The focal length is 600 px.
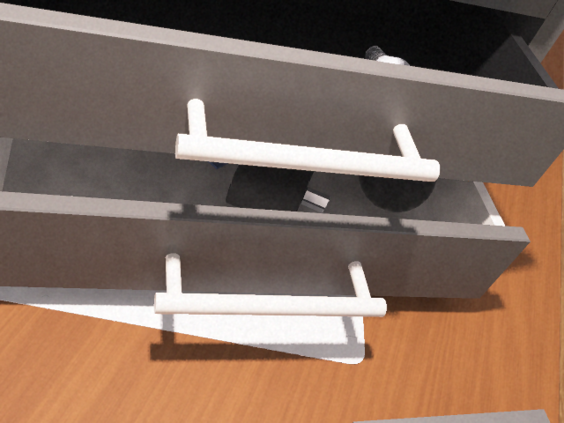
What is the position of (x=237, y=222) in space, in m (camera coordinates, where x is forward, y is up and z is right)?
(0.319, -0.006, -0.024)

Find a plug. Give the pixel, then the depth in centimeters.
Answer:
(274, 189), 39.1 centimeters

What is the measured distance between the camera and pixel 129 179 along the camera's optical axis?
40.5cm

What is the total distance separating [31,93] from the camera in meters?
0.270

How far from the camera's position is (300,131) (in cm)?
31.1

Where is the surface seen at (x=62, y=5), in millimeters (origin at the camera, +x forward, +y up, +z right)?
(368, 126, -135)

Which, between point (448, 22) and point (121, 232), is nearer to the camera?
point (121, 232)

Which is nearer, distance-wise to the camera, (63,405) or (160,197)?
(63,405)

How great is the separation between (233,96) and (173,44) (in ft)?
0.130

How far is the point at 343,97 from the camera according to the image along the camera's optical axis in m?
0.298

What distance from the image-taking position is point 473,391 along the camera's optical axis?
39.1 centimetres

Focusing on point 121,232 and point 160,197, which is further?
point 160,197

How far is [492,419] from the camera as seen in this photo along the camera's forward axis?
314 millimetres

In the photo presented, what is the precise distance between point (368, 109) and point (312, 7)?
0.589 feet

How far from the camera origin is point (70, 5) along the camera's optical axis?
370 mm

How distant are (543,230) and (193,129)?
372 mm

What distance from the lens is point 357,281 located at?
1.160 feet

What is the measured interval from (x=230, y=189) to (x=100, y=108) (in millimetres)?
129
